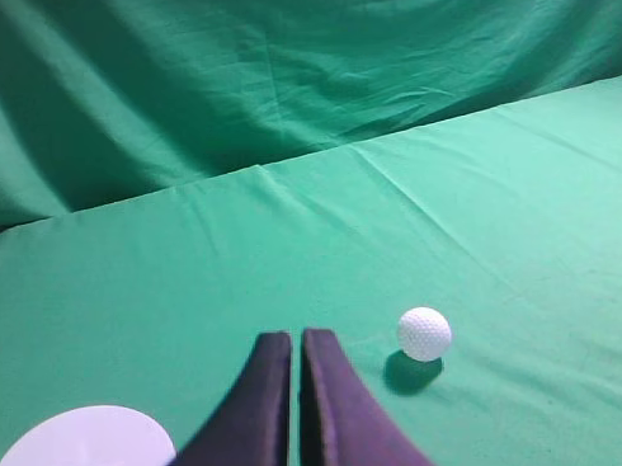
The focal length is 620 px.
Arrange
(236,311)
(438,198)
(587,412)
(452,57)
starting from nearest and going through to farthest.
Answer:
1. (587,412)
2. (236,311)
3. (438,198)
4. (452,57)

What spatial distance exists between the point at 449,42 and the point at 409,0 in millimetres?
92

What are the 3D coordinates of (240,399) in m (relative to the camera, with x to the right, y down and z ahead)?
(-0.010, 0.024, 0.090)

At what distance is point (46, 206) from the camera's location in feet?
2.453

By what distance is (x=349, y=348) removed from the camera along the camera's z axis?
50.7 centimetres

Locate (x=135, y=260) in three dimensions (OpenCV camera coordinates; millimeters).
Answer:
(-183, 29, 646)

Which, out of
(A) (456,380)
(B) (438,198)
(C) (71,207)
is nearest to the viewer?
(A) (456,380)

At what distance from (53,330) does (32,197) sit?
0.238m

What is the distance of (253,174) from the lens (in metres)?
0.794

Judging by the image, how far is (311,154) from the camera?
830 millimetres

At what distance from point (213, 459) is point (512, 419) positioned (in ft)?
1.317

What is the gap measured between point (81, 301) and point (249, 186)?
0.257m

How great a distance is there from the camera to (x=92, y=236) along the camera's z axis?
0.697 meters

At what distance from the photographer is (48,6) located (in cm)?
64.2

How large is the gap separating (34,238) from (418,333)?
1.526ft

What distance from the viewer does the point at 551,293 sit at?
54.3 centimetres

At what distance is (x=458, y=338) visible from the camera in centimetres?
50.7

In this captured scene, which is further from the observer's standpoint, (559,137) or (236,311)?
(559,137)

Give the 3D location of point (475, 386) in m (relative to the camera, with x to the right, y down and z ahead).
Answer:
(0.118, 0.111, 0.462)

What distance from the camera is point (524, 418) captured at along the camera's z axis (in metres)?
0.436

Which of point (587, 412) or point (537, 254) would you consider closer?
point (587, 412)

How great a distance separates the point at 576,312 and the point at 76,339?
42.3 cm

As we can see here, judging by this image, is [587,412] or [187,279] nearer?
[587,412]
